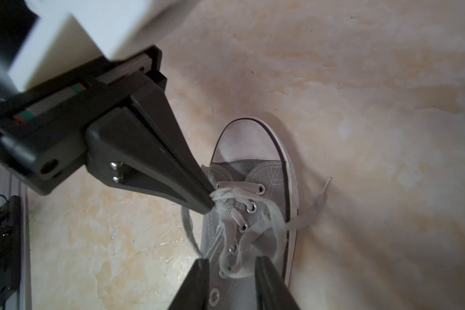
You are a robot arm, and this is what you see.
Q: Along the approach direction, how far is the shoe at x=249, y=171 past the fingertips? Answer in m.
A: 0.090 meters
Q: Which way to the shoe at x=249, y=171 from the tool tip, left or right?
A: Right
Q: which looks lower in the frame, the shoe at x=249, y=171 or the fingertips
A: The fingertips
